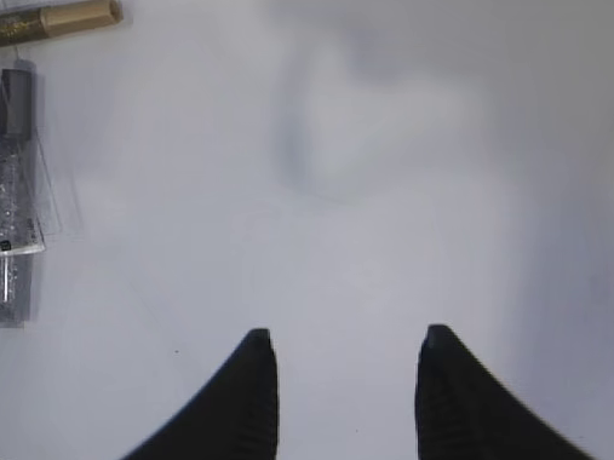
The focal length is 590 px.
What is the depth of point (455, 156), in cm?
28.1
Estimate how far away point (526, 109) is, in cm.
27.4
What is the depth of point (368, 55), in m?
0.275
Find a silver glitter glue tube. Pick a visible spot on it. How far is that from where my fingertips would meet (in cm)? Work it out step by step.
Where the fingertips would meet: pixel (343, 344), depth ~ 12.1 cm
Silver glitter glue tube: pixel (13, 164), depth ~ 28.9 cm
Forward = object depth - fingertip depth = 28.9 - 12.1 = 16.8 cm
Right of the fingertips ~ -16.1 cm
Down from the fingertips ~ -5.2 cm
Total distance = sqrt(forward**2 + right**2 + down**2) = sqrt(16.8**2 + (-16.1)**2 + (-5.2)**2) = 23.8 cm
